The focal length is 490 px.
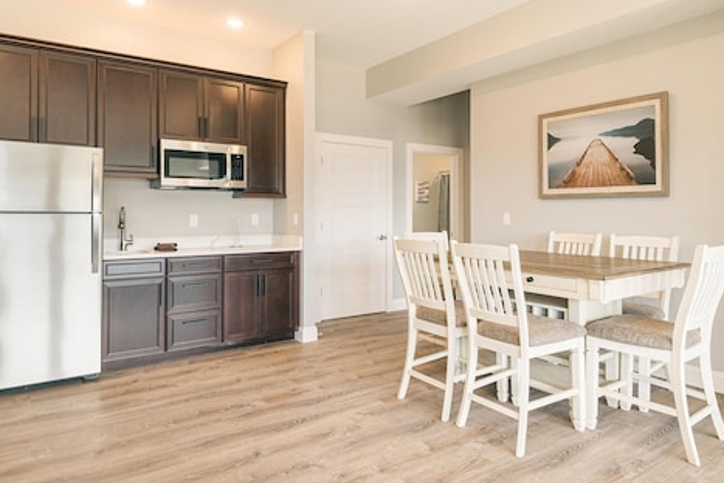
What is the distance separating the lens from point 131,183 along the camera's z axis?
14.0 feet

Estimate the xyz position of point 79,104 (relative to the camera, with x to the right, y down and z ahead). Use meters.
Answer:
(-2.12, -1.04, 3.75)

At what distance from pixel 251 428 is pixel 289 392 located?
535 millimetres

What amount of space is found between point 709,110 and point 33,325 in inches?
181

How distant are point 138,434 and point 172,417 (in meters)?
0.23

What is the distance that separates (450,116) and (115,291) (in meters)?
4.32

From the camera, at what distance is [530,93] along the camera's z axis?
420 cm

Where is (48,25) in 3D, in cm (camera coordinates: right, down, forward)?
(-248, -172, 394)

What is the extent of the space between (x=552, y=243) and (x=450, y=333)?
4.75 ft

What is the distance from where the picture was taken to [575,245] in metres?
3.65

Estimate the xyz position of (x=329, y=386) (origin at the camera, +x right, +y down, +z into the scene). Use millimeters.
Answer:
(-212, 968, 3323)

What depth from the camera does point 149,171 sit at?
4.03 m

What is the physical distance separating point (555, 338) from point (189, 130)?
334 centimetres

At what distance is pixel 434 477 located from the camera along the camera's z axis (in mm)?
2160

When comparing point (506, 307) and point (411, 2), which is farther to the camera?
point (411, 2)

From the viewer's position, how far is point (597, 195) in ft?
12.2

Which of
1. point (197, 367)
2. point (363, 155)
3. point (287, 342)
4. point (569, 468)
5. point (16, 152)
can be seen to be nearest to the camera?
point (569, 468)

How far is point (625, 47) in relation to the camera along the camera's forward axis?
3.50 m

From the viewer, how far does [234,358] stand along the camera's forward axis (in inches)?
158

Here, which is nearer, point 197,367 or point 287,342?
point 197,367

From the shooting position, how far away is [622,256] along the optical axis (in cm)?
342

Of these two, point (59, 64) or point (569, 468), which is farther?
point (59, 64)

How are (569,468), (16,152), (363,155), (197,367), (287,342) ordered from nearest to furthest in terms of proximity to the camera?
(569,468) → (16,152) → (197,367) → (287,342) → (363,155)
